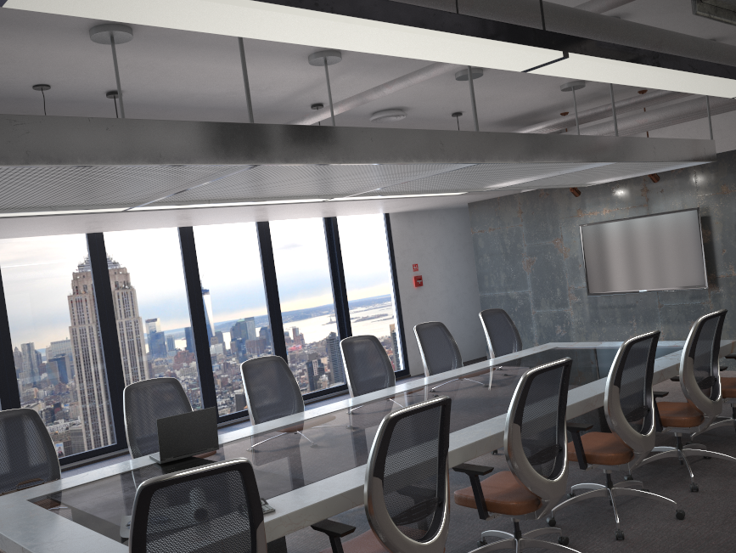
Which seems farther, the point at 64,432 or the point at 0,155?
the point at 64,432

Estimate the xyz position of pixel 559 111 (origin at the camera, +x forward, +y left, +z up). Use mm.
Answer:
(9278, -2347, 2022)

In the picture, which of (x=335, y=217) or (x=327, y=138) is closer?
(x=327, y=138)

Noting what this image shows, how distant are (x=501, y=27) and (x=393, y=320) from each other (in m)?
9.03

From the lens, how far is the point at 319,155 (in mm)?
3769

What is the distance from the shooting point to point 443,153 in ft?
14.3

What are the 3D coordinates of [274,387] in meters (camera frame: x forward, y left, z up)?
(5.81, 0.72, -0.86)

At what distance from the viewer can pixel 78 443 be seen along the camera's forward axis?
835 cm

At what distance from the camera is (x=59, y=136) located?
2935mm

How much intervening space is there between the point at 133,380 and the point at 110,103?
3791 mm

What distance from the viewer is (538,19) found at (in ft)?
11.8

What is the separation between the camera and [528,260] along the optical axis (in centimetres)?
1080

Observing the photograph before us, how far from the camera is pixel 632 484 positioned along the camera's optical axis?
192 inches

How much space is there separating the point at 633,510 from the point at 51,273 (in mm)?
6469

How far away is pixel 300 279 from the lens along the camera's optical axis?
10.5 m

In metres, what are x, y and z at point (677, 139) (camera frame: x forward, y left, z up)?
(6.30, -2.59, 1.14)

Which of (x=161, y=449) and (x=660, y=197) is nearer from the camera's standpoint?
(x=161, y=449)

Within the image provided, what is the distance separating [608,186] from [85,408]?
6937 mm

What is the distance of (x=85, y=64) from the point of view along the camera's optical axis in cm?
510

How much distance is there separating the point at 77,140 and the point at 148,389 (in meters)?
2.71

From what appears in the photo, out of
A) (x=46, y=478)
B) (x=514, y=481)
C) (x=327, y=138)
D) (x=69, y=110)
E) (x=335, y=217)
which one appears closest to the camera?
(x=327, y=138)

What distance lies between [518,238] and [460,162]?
6.63 meters

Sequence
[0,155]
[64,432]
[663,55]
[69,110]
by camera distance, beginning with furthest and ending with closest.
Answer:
[64,432]
[69,110]
[663,55]
[0,155]
